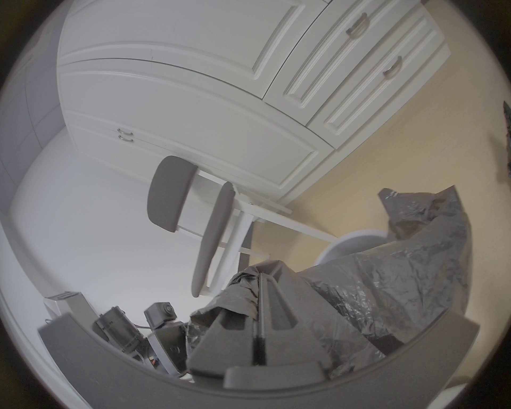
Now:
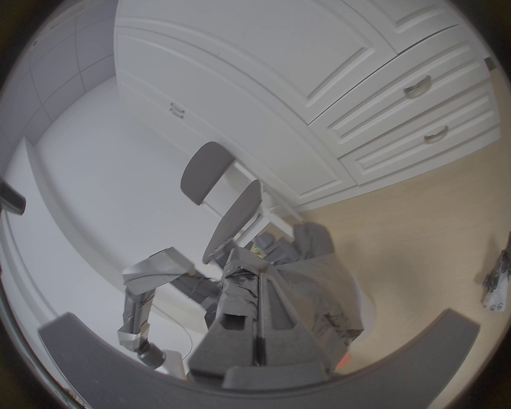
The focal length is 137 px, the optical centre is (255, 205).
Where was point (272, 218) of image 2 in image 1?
[255, 212]
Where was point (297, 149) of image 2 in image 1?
[259, 131]
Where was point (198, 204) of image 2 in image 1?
[172, 230]
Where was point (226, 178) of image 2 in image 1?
[196, 194]
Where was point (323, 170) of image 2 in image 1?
[294, 145]
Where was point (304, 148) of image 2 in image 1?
[267, 128]
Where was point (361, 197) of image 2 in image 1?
[344, 161]
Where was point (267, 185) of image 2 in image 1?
[241, 186]
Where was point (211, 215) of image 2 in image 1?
[190, 239]
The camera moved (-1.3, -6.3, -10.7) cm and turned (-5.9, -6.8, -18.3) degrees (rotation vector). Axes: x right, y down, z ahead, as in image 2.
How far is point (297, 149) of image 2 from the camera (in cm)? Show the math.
In image 1: (259, 131)
Lens distortion: small
Corrected for the turn = (259, 131) rotated by (5.9, 6.8, 18.3) degrees = (303, 118)
Parallax in y = 118 − 149 = -31 px
Pixels from centre = 118 − 205 = -87 px
Depth = (focal length × move down − pixels from centre × move ahead) ÷ parallax = (137 × (-6.3) − (-87) × (-10.7)) ÷ (-31) = (-863.1 − 930.9) ÷ (-31) = -1794 ÷ (-31) = 57.9 cm
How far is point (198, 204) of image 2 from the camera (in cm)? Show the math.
In image 1: (172, 230)
Lens distortion: too large to triangulate
Estimated depth ≈ 83.5 cm
